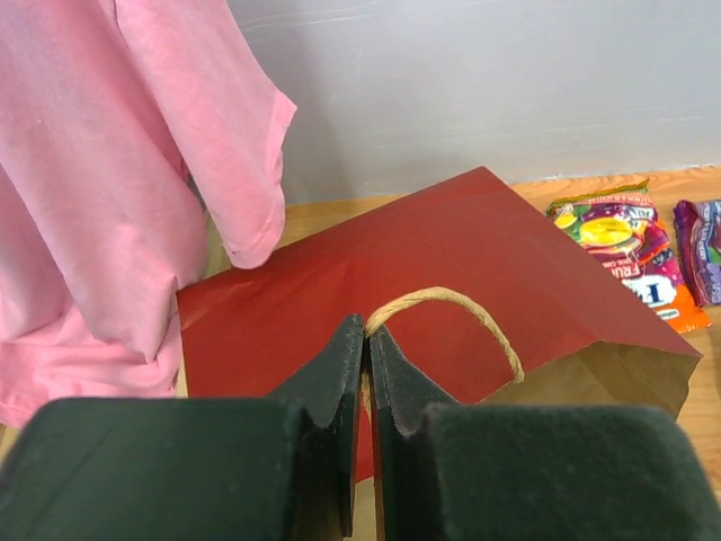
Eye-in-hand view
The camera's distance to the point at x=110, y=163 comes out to 10.5 inches.
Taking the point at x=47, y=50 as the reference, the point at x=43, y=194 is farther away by 2.9 inches.
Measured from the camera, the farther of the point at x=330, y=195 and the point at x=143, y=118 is the point at x=330, y=195.
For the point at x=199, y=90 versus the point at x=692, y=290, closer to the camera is the point at x=199, y=90.
